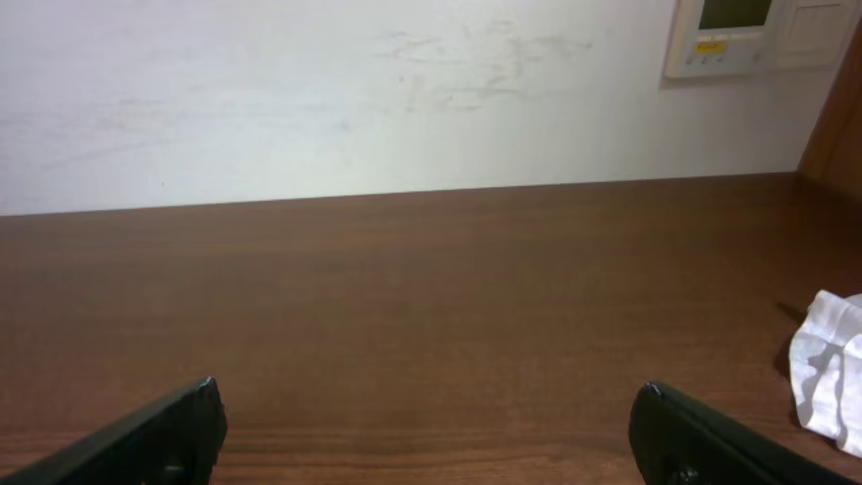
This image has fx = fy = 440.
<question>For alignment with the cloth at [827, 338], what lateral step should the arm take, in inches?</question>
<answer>Something like 12.2 inches to the right.</answer>
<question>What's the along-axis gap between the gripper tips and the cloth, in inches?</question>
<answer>Something like 8.1 inches.</answer>
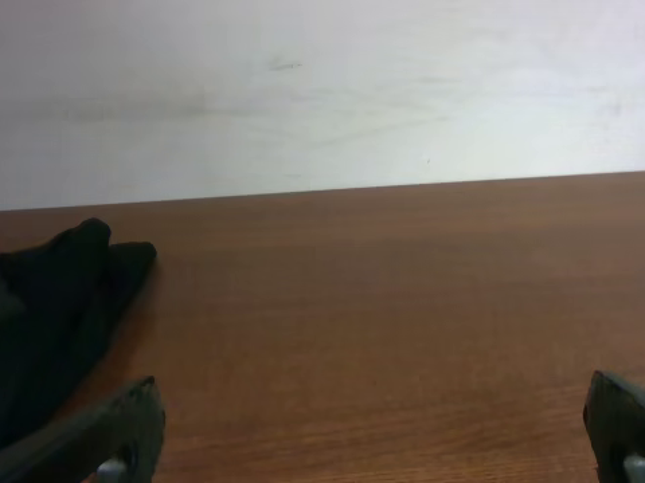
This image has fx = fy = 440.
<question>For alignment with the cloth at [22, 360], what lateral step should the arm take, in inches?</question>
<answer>Something like 9.1 inches to the left.</answer>
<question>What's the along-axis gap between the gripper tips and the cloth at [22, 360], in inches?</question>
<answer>Something like 5.7 inches.</answer>
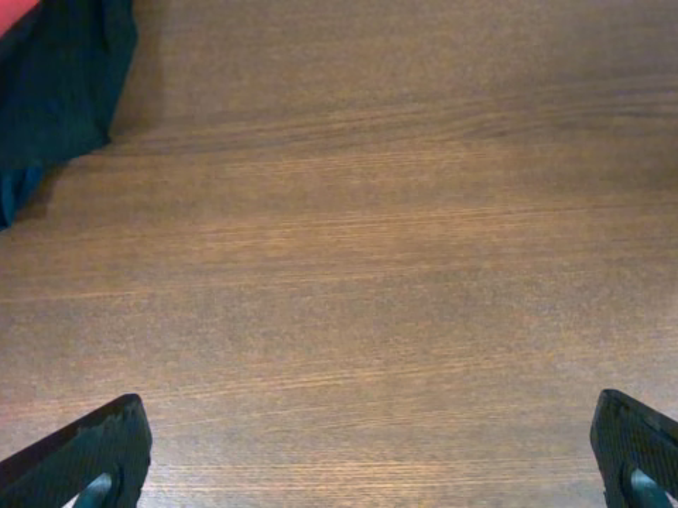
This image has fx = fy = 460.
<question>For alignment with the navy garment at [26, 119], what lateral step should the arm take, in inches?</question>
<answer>Something like 9.6 inches to the left.</answer>
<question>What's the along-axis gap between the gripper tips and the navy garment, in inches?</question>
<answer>Something like 10.0 inches.</answer>
